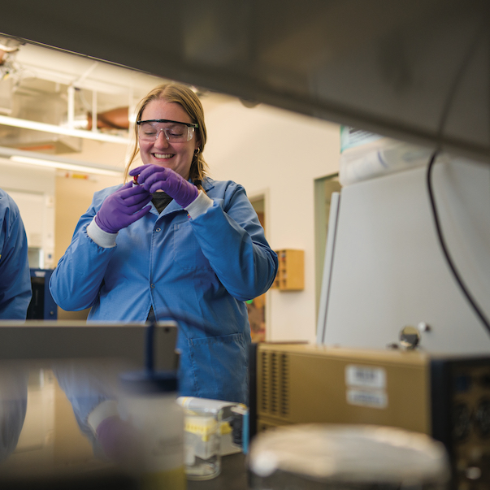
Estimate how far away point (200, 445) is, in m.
0.785
